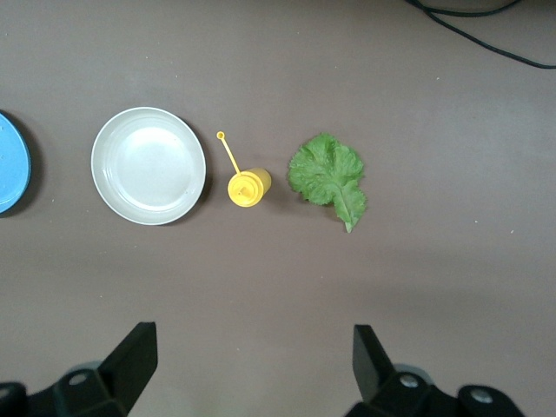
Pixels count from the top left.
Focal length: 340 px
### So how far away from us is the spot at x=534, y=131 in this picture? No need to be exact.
55 centimeters

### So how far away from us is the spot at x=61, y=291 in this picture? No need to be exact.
64 centimeters

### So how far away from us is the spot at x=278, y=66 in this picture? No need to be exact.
55 centimeters

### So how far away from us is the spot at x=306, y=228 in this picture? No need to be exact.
59 centimeters

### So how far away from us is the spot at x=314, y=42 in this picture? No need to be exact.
54 centimeters

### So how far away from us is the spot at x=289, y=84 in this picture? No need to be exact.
56 centimeters

